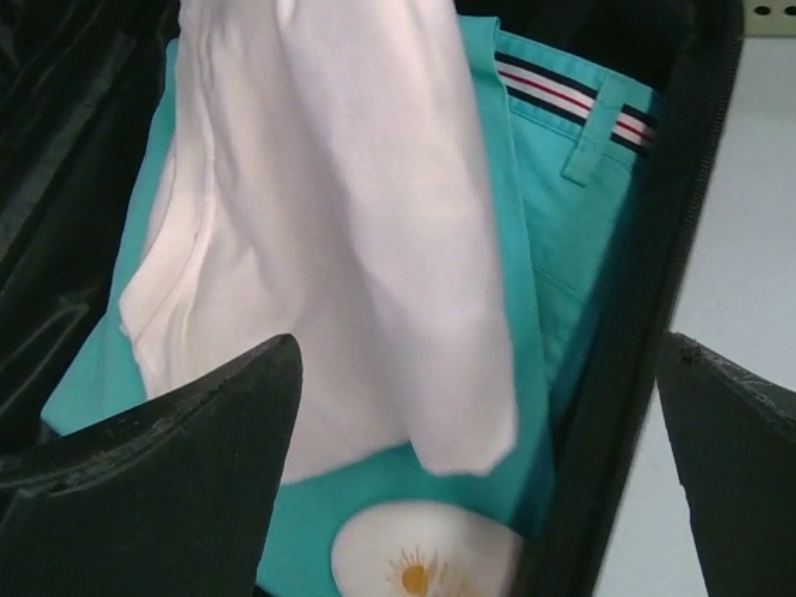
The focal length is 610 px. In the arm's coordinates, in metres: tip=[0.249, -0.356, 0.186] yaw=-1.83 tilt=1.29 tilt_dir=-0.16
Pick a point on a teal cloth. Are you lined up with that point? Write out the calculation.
Teal cloth: pixel (555, 209)
Where the gripper would land, going straight down: (566, 416)
Offset right in the image ≈ -0.001 m
Offset up in the image ≈ 0.098 m
Image right, in the arm's axes = (cos(yaw), sin(yaw)) = (cos(-1.83), sin(-1.83)) = (-0.256, -0.967)
Image up, in the arm's axes = (-sin(yaw), cos(yaw)) = (0.967, -0.256)
Move = offset right · image right + offset up · image up = -0.001 · (-0.256, -0.967) + 0.098 · (0.967, -0.256) = (0.095, -0.024) m
New position = tip + move = (0.249, -0.356) + (0.095, -0.024) = (0.344, -0.380) m
Length of the move = √(0.095² + (-0.024)²) = 0.098 m
Lined up (within 0.02 m)? 0.098 ≥ 0.02, so no
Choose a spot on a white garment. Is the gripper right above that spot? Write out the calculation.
White garment: pixel (422, 558)
Where the gripper would land, going straight down: (566, 416)
Offset right in the image ≈ -0.066 m
Offset up in the image ≈ -0.053 m
Image right, in the arm's axes = (cos(yaw), sin(yaw)) = (cos(-1.83), sin(-1.83)) = (-0.256, -0.967)
Image up, in the arm's axes = (-sin(yaw), cos(yaw)) = (0.967, -0.256)
Move = offset right · image right + offset up · image up = -0.066 · (-0.256, -0.967) + (-0.053) · (0.967, -0.256) = (-0.034, 0.077) m
New position = tip + move = (0.249, -0.356) + (-0.034, 0.077) = (0.215, -0.279) m
Length of the move = √((-0.034)² + 0.077²) = 0.084 m
Lined up (within 0.02 m)? 0.084 ≥ 0.02, so no
